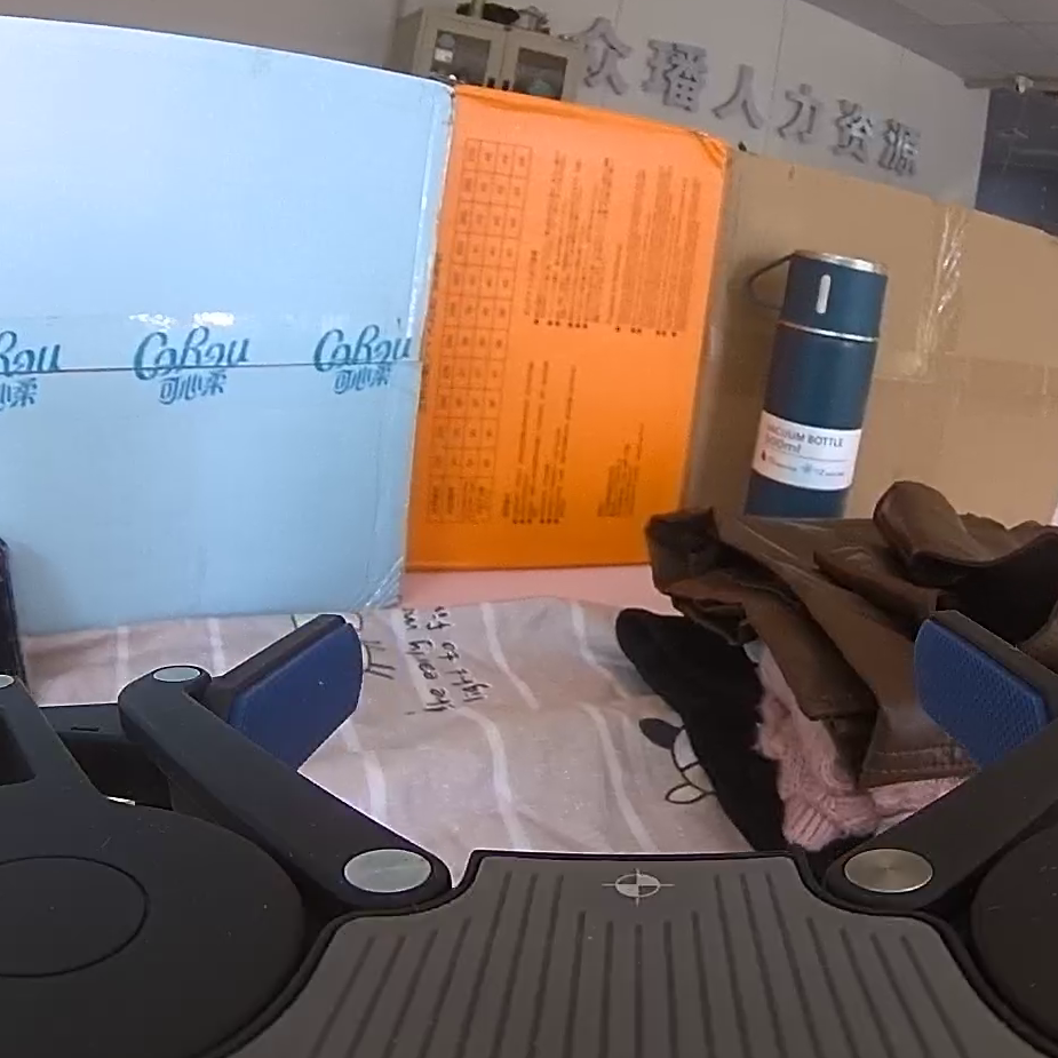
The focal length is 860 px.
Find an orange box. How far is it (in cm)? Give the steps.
Position in the image: (571, 336)
Edges: (538, 568), (594, 110)
Apparent size = sqrt((594 - 538)^2 + (568 - 110)^2) = 461 px
True size: about 28.6 cm
Depth = focal length * true size / apparent size = 860 * 28.6 / 461 = 53.4 cm
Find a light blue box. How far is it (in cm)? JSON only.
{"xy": [68, 313], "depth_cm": 28.6}
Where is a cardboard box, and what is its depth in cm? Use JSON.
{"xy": [960, 336], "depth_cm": 65.3}
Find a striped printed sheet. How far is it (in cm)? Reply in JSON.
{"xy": [514, 657], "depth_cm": 41.1}
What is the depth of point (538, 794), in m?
0.284
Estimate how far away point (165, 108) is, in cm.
29.5
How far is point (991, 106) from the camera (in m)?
5.970
